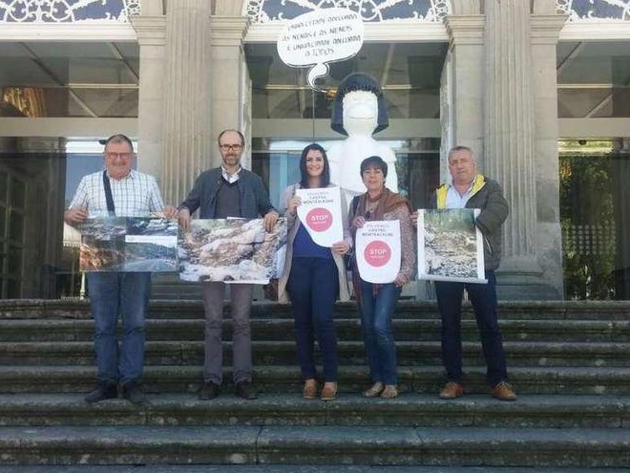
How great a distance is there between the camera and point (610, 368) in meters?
5.73

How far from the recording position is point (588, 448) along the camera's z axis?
454 centimetres

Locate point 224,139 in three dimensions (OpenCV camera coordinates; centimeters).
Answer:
(-64, -69, 530)

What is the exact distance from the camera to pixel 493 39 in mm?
8690

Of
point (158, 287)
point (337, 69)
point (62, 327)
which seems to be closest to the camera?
point (62, 327)

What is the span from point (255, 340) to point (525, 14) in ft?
17.2

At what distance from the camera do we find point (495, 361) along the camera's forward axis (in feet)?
16.8

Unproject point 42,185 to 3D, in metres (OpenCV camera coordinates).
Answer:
(-4.71, -0.88, 12.90)

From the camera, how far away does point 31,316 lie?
22.1 ft

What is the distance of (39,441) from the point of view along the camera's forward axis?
15.2 feet

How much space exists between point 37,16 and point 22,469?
676 centimetres

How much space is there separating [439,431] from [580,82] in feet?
29.7

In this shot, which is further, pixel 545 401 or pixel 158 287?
pixel 158 287

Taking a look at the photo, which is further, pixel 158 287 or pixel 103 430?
pixel 158 287

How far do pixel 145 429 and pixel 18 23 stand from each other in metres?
6.63

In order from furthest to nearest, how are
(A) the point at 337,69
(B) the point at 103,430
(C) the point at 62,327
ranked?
(A) the point at 337,69
(C) the point at 62,327
(B) the point at 103,430

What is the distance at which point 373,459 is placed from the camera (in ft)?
15.0

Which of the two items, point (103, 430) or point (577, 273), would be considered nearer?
point (103, 430)

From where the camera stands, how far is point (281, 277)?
5320 mm

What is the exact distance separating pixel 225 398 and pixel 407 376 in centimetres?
133

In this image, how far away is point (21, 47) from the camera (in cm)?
1039

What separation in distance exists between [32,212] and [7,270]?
1.20m

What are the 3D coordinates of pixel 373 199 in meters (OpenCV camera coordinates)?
(0.43, -0.27, 5.38)
